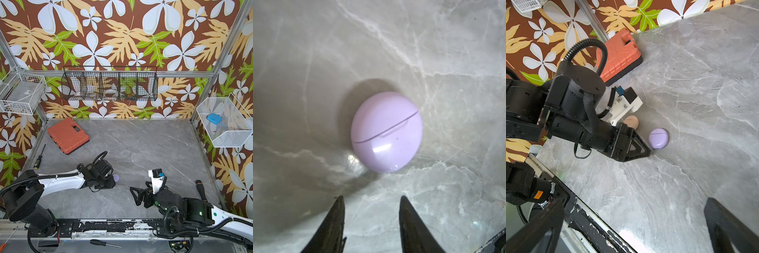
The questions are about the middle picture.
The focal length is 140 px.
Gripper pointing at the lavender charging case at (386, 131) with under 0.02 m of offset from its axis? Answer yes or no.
no
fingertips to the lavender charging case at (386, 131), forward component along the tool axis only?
about 0.009 m
